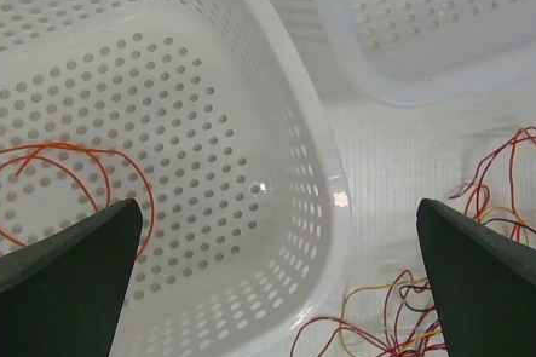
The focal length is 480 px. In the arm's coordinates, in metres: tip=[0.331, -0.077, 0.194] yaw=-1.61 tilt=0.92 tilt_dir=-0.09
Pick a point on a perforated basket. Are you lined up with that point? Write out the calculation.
Perforated basket: at (125, 34)
Where the gripper would land if it went straight down: (261, 190)
Error right in the image ~ -0.093 m
Error up in the image ~ 0.105 m
Image right, in the arm's axes = (cos(yaw), sin(yaw)) = (cos(-1.61), sin(-1.61)) = (-0.039, -0.999)
Image up, in the arm's axes = (-sin(yaw), cos(yaw)) = (0.999, -0.039)
Move = error right * image right + error up * image up = -0.093 * (-0.039, -0.999) + 0.105 * (0.999, -0.039) = (0.109, 0.089) m
New position = tip + move = (0.331, -0.077) + (0.109, 0.089) = (0.440, 0.012) m
Length of the move = sqrt(0.109**2 + 0.089**2) = 0.141 m
Lined up (within 0.02 m)? 0.141 >= 0.02, so no
